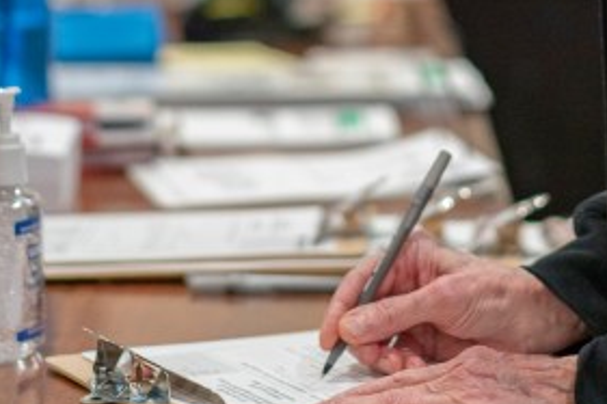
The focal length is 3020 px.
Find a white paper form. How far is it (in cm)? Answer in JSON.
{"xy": [307, 173], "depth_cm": 237.3}
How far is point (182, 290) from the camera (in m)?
2.035
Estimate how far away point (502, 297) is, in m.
1.826
